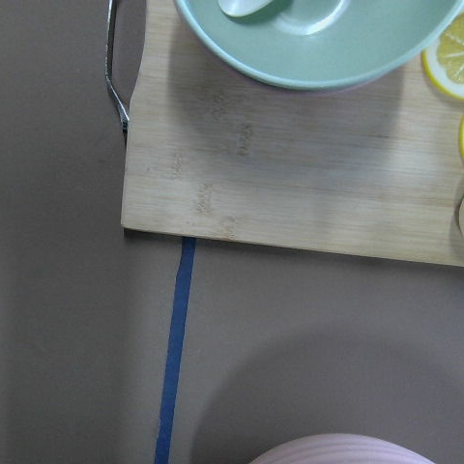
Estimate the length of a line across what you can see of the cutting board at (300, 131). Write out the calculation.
Physical span: about 19.8 cm
Edges: (130, 112), (457, 149)
Span in pixels = sqrt((457 - 130)^2 + (149 - 112)^2) = 329 px
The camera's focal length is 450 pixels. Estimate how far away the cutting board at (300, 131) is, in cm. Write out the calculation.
Depth = focal length * physical span / span in pixels = 450 * 19.8 / 329 = 27.1 cm
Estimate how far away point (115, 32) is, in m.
0.281
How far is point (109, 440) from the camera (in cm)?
31.4
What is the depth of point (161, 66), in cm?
26.9
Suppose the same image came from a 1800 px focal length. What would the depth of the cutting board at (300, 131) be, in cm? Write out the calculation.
Depth = focal length * physical span / span in pixels = 1800 * 19.8 / 329 = 108.3 cm
